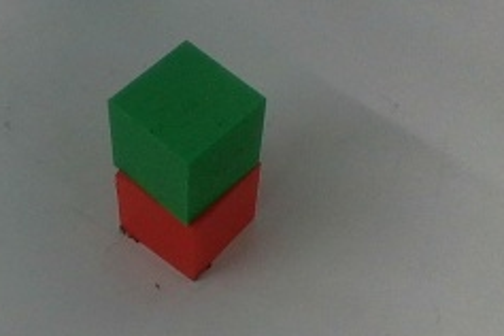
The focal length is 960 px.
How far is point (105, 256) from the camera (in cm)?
48.3
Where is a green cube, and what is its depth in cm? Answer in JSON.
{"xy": [188, 111], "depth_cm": 39.9}
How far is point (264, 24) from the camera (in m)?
0.57
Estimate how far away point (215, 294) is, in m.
0.47
